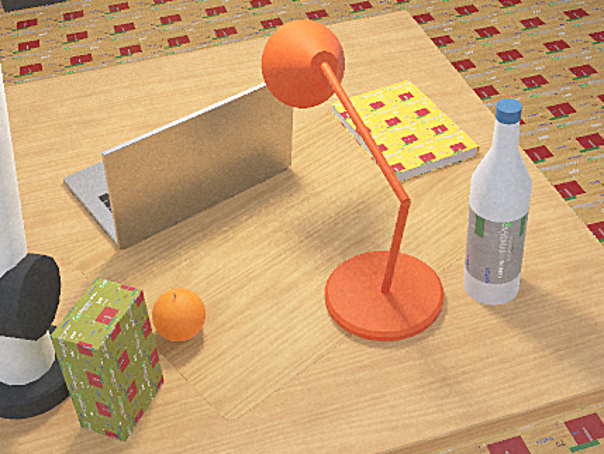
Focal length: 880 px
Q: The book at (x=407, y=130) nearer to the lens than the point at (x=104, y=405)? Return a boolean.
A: false
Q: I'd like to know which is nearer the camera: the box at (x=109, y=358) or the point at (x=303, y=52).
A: the box at (x=109, y=358)
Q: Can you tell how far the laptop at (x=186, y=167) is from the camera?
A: about 51.2in
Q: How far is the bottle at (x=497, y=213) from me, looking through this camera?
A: about 43.5in
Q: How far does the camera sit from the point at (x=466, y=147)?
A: about 57.0in
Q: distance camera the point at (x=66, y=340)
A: about 38.9in
